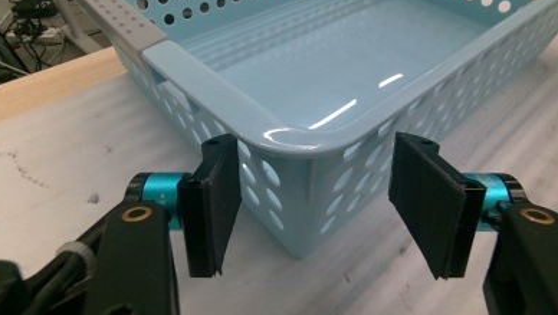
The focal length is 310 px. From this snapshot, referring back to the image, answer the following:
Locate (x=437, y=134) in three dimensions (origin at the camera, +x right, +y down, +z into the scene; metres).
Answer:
(0.089, -0.013, 0.171)

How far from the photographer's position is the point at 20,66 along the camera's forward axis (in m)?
1.195

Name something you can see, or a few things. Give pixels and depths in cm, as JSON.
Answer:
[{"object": "light blue perforated plastic basket", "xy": [330, 89], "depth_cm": 21.7}]

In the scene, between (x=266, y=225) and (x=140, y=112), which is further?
(x=140, y=112)

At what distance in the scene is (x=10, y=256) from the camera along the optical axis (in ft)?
0.461

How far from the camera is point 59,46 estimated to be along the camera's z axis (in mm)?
1430

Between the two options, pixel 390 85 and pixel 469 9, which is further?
pixel 469 9

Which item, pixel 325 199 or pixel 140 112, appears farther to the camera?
pixel 140 112

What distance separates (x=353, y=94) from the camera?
21.3 centimetres

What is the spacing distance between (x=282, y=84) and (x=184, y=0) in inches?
4.05

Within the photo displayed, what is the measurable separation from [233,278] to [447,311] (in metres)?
0.090

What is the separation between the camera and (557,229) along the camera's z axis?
0.061 meters

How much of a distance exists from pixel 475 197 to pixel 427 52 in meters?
0.216

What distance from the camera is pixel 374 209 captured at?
0.156 m

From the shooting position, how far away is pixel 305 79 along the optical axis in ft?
0.736

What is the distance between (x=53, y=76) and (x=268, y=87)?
170 mm

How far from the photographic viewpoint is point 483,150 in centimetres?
18.3

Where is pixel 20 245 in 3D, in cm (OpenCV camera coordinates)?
(-11.6, 3.9, 14.4)
